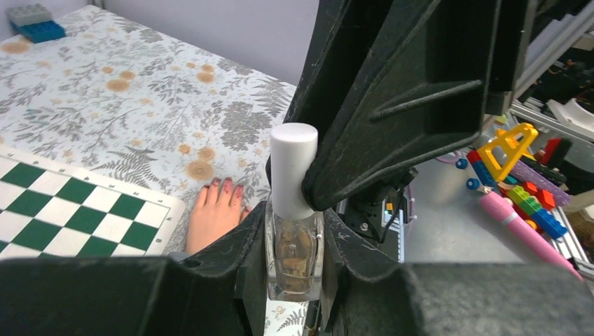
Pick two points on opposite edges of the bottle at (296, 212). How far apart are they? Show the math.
True span ~ 2.2 cm
Edges: (265, 212), (321, 212)
Span in the image = 321 - 265 = 56 px
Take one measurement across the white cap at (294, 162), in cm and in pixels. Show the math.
True span ~ 3.3 cm
Edges: (294, 123), (294, 219)
Span in the image = 219 - 123 = 96 px
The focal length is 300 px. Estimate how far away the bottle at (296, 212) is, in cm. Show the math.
Distance = focal length * true span / span in the image = 300 * 2.2 / 56 = 11.8 cm
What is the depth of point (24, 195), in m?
0.41
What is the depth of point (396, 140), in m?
0.11
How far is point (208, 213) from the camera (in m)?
0.43
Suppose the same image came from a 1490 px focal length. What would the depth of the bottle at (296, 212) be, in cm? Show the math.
Distance = focal length * true span / span in the image = 1490 * 2.2 / 56 = 58.5 cm
